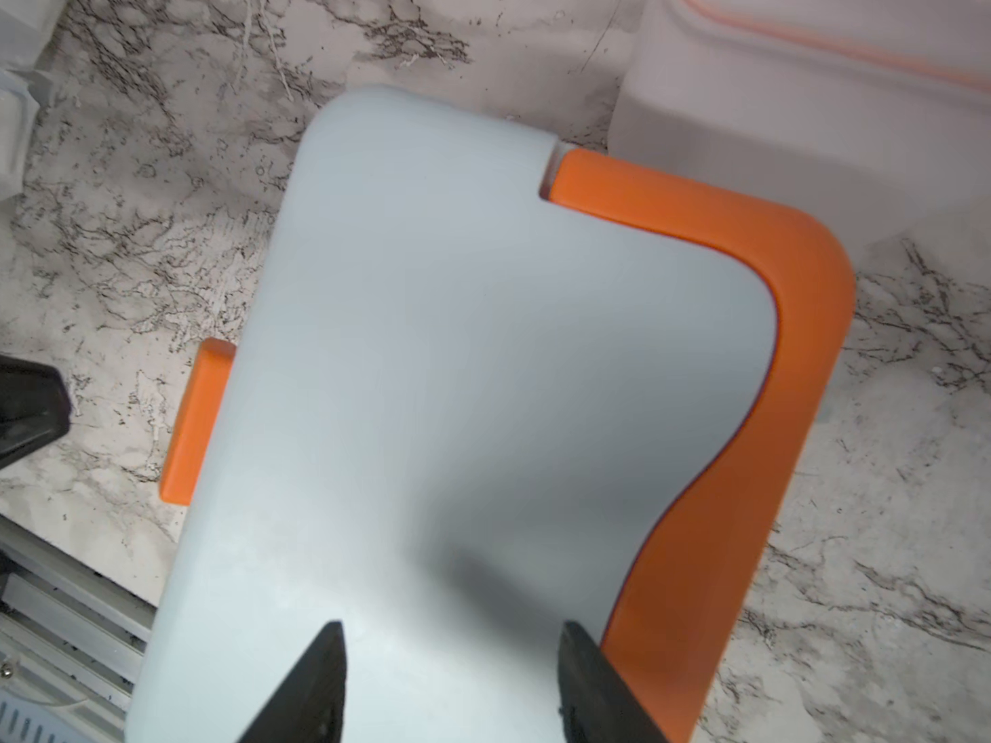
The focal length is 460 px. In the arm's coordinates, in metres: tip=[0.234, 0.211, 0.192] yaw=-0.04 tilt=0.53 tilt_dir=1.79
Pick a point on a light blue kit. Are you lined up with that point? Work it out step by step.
Light blue kit: pixel (454, 387)
Where the gripper would land: (471, 605)
Error right in the image ≈ -0.004 m
Error up in the image ≈ 0.054 m
Image right, in the arm's axes = (cos(yaw), sin(yaw)) = (cos(-0.04), sin(-0.04)) = (0.999, -0.040)
Image up, in the arm's axes = (-sin(yaw), cos(yaw)) = (0.040, 0.999)
Move = error right * image right + error up * image up = -0.004 * (0.999, -0.040) + 0.054 * (0.040, 0.999) = (-0.002, 0.054) m
Target = tip + move = (0.234, 0.211) + (-0.002, 0.054) = (0.232, 0.265) m
Distance to move = sqrt((-0.002)^2 + 0.054^2) = 0.054 m
Lined up (within 0.02 m)? 0.054 >= 0.02, so no
